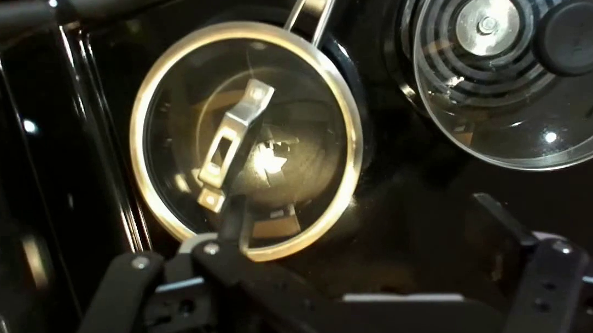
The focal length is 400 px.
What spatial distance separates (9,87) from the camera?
425 millimetres

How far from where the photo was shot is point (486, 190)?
15.59 inches

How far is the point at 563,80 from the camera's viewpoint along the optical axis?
372mm

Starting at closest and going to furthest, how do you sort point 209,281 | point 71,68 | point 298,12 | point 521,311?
1. point 521,311
2. point 209,281
3. point 298,12
4. point 71,68

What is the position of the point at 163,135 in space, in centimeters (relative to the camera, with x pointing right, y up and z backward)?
(-10.5, 2.4, -31.5)

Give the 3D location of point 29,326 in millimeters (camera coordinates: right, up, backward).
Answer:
(-202, -122, -296)

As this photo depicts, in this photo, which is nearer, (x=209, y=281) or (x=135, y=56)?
(x=209, y=281)

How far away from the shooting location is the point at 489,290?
1.329 feet

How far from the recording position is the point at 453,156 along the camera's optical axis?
1.304 ft

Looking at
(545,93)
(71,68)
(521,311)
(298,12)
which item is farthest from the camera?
(71,68)

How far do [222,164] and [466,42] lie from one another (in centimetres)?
25.3

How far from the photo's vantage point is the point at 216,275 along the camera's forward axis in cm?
10.2

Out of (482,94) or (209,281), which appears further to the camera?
(482,94)

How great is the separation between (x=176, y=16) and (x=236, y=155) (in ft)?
0.745

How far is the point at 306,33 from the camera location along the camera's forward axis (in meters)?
0.308

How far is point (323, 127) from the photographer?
1.010ft

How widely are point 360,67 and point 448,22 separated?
0.289 feet

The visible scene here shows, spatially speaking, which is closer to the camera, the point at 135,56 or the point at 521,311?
the point at 521,311

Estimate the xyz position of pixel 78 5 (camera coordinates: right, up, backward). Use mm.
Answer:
(-216, 159, -392)

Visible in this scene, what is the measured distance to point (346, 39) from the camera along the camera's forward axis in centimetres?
40.4

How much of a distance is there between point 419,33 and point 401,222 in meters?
0.184

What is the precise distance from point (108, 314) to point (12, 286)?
271 millimetres

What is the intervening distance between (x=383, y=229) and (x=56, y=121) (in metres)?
0.375
